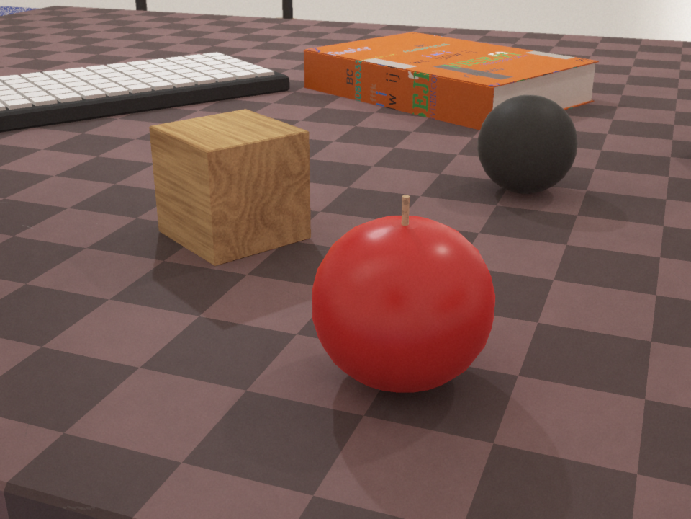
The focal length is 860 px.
Which one is closer up, the ball at pixel <527, 144> or the keyboard at pixel <129, 89>?
1: the ball
2: the keyboard
=> 1: the ball
The block at pixel <232, 184> to the book at pixel <445, 76>, how far?
1: 100 millimeters
2: 173 millimeters
3: 58 millimeters
4: 299 millimeters
=> 4: 299 millimeters
What's the spatial distance between the ball at pixel <527, 144> and the spot at <349, 32>?
1: 427 millimeters
2: 631 millimeters
=> 2: 631 millimeters
please estimate depth for the spot at <468, 257>
1: 603 millimeters
2: 2639 millimeters
3: 288 millimeters
4: 1261 millimeters
=> 3: 288 millimeters
Guess how far the spot at <330, 79> is from the lens.
1: 738 millimeters
2: 1196 millimeters
=> 1: 738 millimeters
How far into the scene is the spot at <260, 244>, counting from the camera?
1: 421 millimeters
2: 240 millimeters
3: 137 millimeters
=> 1: 421 millimeters
